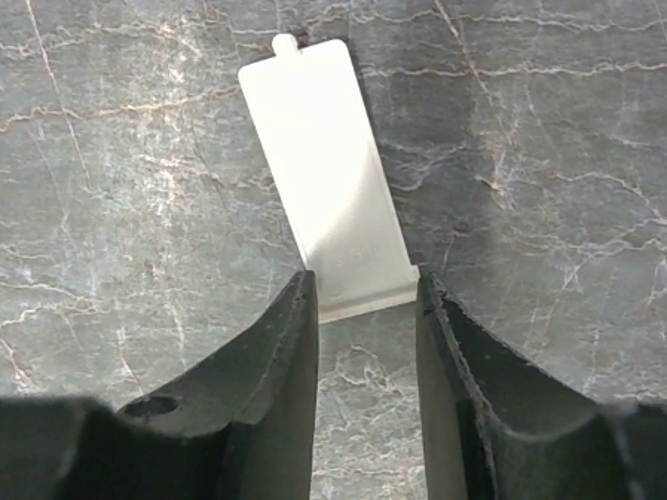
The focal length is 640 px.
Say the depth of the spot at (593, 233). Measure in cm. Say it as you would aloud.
Fourteen centimetres.
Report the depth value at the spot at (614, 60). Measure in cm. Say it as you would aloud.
Thirteen centimetres.
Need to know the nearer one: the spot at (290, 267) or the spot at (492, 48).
The spot at (492, 48).
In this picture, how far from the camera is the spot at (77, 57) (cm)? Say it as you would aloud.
Fourteen centimetres.
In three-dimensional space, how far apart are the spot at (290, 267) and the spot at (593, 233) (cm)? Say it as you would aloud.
Seven centimetres.
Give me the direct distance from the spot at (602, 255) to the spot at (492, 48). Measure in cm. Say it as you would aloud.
Five centimetres.
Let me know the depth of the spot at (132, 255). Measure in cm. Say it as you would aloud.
Sixteen centimetres.
